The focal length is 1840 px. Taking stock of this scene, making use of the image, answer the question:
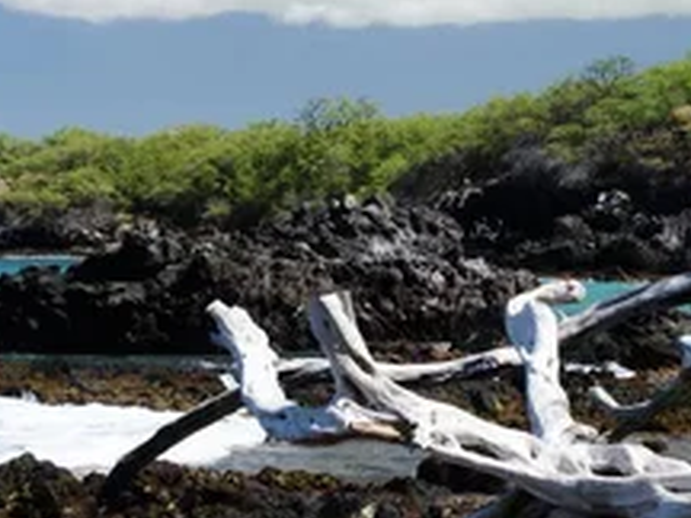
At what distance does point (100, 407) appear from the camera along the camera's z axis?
24240 mm

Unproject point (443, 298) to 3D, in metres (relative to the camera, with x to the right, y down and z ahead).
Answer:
(1.99, 0.82, 37.49)

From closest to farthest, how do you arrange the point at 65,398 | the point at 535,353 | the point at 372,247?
the point at 535,353
the point at 65,398
the point at 372,247

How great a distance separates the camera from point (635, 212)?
7183 cm

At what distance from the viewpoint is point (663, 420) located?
20479mm

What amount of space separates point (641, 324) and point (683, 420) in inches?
405

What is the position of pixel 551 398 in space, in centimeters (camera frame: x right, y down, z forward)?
(111, 75, 991)

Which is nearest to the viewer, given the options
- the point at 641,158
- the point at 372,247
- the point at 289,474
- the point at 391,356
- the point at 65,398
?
the point at 289,474

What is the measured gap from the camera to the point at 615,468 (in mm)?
9250

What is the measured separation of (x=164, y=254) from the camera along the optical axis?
3793 cm

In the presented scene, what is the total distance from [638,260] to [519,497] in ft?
180

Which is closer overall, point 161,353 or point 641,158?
point 161,353

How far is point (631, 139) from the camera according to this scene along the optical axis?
7628 centimetres

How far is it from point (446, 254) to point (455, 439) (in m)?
30.9

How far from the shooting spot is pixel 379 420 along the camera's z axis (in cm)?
938

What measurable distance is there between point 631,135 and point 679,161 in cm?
438

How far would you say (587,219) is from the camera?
234 feet

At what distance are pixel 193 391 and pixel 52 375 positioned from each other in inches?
103

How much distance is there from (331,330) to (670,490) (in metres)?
2.09

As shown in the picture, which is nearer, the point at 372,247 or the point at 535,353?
the point at 535,353

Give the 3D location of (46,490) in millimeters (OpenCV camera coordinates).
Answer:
(-2182, 1692, 13378)

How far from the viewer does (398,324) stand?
36.7m

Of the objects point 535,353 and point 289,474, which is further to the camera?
point 289,474
